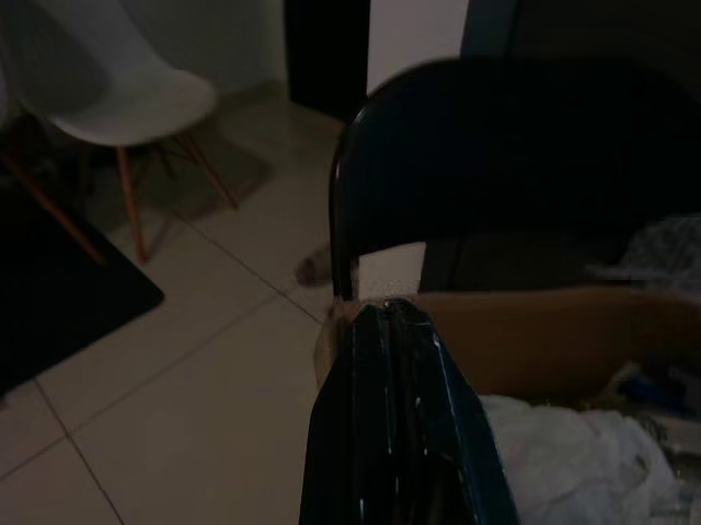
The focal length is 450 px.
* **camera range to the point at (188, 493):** 32.9 in
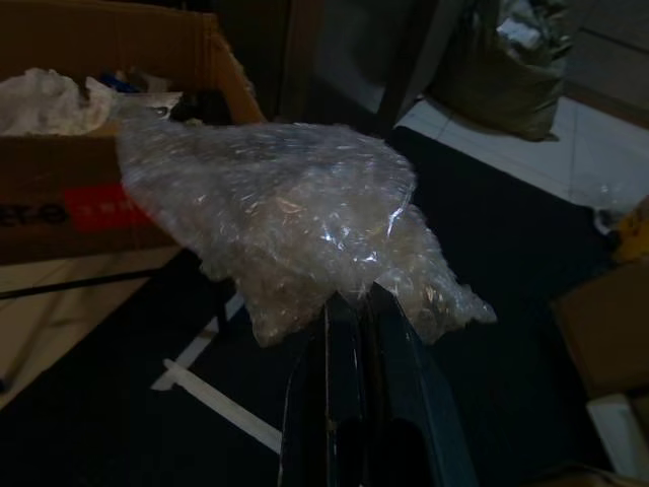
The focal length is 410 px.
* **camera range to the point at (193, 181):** 5.3 in
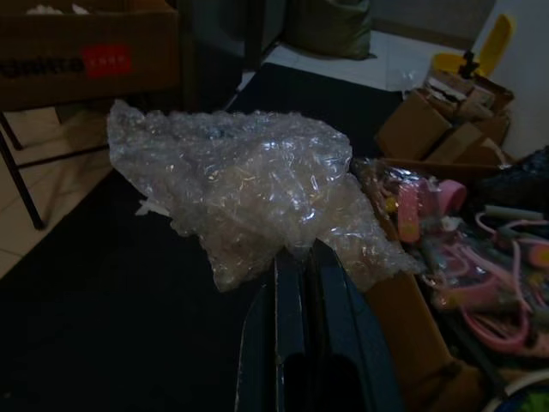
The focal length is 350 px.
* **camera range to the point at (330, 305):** 3.0 in
